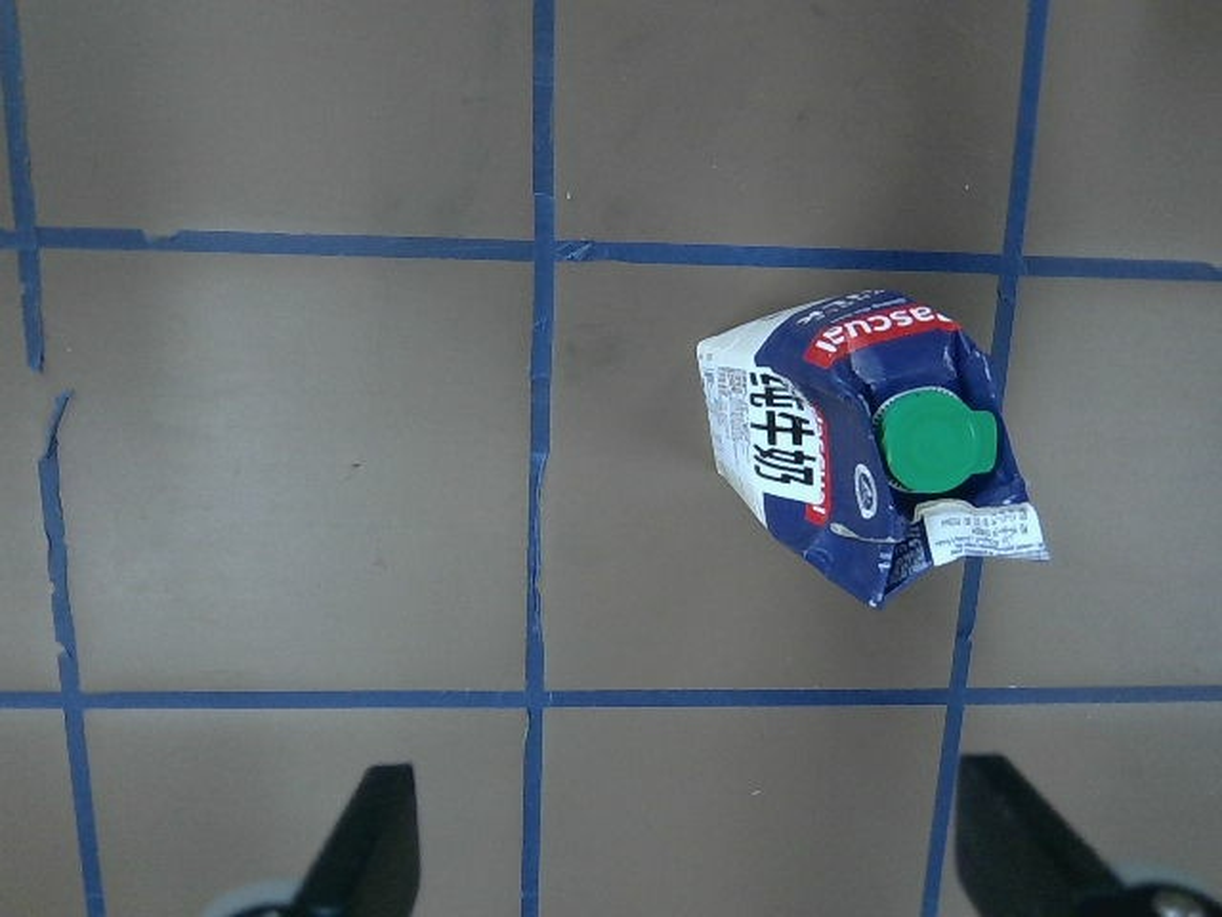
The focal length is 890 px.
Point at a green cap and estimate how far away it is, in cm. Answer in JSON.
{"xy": [940, 440], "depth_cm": 26.6}
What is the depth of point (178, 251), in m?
0.42
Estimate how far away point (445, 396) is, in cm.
44.0
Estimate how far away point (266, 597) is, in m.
0.46
